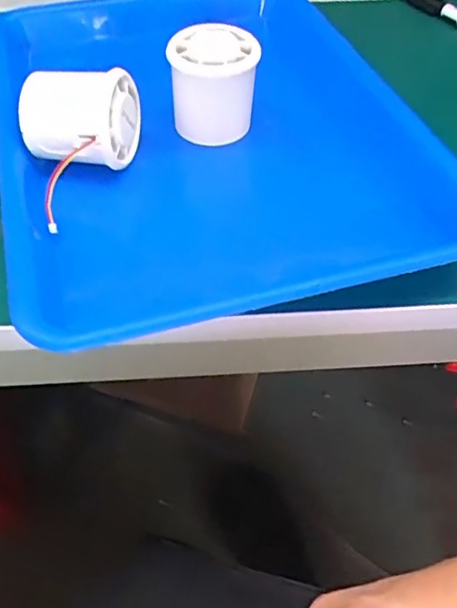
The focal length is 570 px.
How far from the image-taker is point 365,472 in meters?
0.939

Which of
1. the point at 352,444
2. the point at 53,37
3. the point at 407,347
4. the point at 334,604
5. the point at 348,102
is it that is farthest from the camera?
the point at 352,444

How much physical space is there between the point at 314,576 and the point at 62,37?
0.869 meters

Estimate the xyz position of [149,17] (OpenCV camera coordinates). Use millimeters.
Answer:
(-65, -238, 458)

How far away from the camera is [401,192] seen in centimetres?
36.0

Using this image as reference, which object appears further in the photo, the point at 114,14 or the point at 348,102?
the point at 114,14

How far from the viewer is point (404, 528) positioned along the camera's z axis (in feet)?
3.046

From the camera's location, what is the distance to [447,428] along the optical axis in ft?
3.092

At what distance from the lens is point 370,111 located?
0.369 meters

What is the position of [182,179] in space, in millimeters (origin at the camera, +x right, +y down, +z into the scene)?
(-31, -85, 381)

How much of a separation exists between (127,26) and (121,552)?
2.687ft

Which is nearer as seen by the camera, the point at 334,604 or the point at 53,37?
the point at 334,604

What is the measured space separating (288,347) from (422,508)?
731mm

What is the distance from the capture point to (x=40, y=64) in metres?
0.453

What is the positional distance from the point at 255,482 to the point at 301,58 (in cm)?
73.2

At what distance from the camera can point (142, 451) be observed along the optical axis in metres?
0.960

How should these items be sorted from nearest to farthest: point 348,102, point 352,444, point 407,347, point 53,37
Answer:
point 407,347 → point 348,102 → point 53,37 → point 352,444

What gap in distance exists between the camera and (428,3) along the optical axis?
0.493 m

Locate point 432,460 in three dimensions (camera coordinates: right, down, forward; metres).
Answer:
(0.327, 0.250, 0.943)

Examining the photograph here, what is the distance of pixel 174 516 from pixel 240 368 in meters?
0.724

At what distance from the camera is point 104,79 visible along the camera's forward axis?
320 mm

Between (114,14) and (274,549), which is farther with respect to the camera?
(274,549)

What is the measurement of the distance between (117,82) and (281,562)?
33.77 inches
